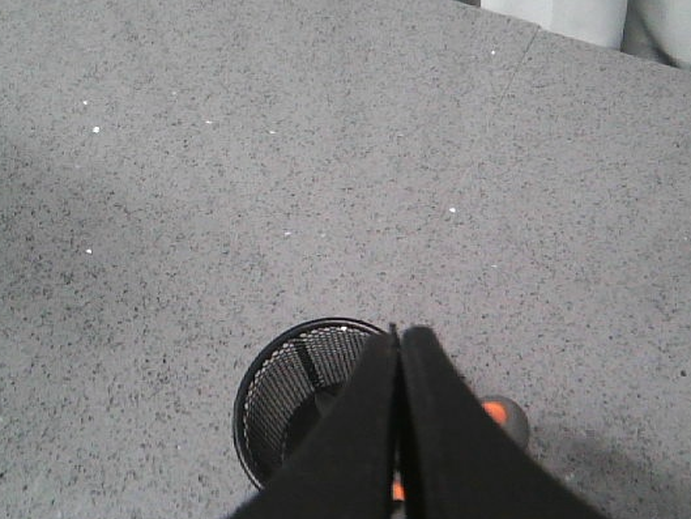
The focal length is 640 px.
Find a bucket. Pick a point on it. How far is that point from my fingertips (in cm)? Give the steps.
Where the fingertips would meet: pixel (405, 379), depth ≈ 11.7 cm
Bucket: pixel (294, 400), depth ≈ 37.6 cm
Forward = object depth − fingertip depth = 37.6 − 11.7 = 25.9 cm
Right of the fingertips ≈ -6.4 cm
Down from the fingertips ≈ 8.2 cm
Straight-line distance = √(forward² + right² + down²) = √(25.9² + (-6.4)² + 8.2²) = 27.9 cm
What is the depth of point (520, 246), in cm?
44.8
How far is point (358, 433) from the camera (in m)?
0.079
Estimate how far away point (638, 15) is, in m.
0.560
